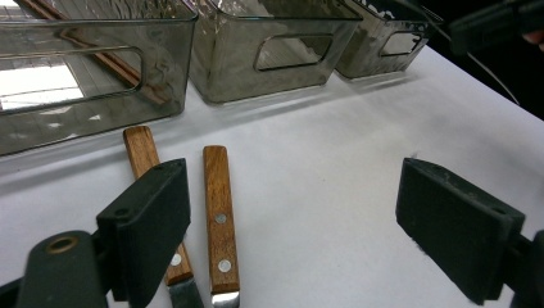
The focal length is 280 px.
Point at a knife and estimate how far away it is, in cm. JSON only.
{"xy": [221, 240], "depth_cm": 14.1}
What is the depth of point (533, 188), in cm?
30.6
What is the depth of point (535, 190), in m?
0.303
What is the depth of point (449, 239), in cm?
7.4
